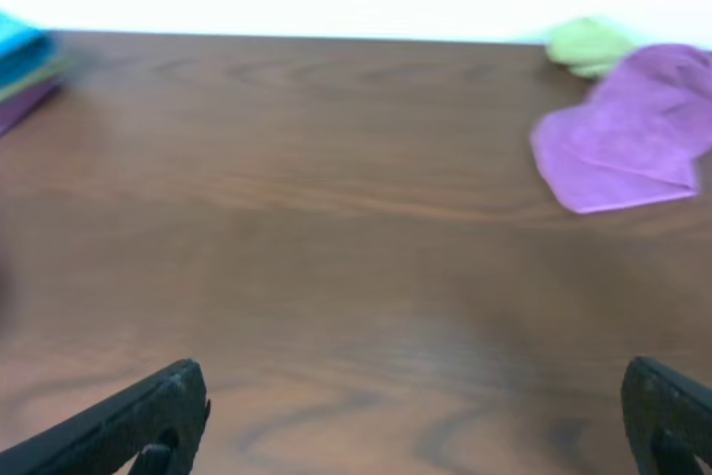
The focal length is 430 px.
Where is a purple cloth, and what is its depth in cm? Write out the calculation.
Position in the image: (619, 144)
Endpoints: (604, 80), (688, 196)
Span in pixels = sqrt((688 - 604)^2 + (196 - 80)^2) = 143 px
True span: about 15.9 cm
Depth = focal length * true span / span in pixels = 430 * 15.9 / 143 = 47.8 cm
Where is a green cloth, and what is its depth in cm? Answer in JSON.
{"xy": [590, 43], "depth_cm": 55.6}
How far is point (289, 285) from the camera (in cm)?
39.5
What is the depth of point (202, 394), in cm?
9.4
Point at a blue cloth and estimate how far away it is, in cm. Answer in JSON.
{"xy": [19, 44], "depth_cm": 51.9}
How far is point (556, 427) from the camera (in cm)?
31.6
